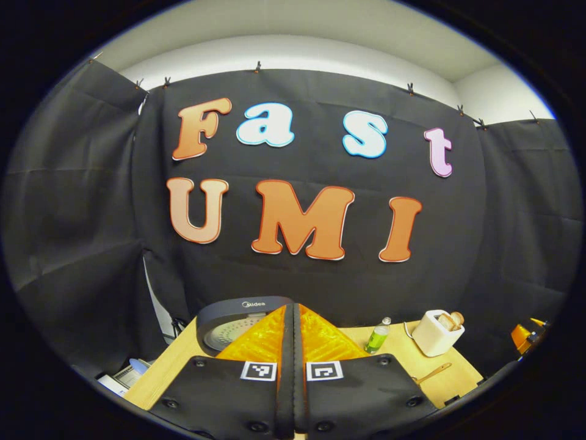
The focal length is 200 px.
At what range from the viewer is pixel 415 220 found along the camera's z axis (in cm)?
73.0

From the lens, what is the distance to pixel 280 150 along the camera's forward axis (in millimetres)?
726

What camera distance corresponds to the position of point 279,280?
791 millimetres

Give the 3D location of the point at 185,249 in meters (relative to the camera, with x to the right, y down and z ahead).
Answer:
(-0.521, 0.163, 0.841)

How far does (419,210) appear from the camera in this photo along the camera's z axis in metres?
0.724

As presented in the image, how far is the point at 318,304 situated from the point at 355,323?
0.243 m

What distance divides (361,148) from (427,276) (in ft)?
2.433

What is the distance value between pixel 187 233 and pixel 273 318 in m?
0.832

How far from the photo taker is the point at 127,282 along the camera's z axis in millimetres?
680

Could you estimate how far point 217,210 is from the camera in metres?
0.772

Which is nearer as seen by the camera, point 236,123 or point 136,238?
point 236,123

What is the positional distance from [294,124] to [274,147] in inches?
5.45

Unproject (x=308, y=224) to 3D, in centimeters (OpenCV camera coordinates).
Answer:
(6.0, 2.0, 74.6)

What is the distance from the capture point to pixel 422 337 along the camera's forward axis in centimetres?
53.9

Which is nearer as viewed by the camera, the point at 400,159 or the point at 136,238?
the point at 400,159

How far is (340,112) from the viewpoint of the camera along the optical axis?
2.279ft
